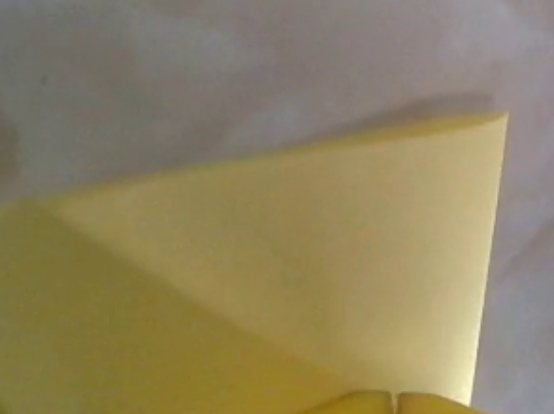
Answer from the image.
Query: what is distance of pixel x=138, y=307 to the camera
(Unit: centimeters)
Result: 8.0
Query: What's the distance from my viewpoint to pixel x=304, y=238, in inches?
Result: 3.6
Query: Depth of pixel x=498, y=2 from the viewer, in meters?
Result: 0.106
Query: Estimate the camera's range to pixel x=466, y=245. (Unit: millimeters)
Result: 115
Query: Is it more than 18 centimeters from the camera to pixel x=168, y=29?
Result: no
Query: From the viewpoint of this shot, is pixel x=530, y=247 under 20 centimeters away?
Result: yes
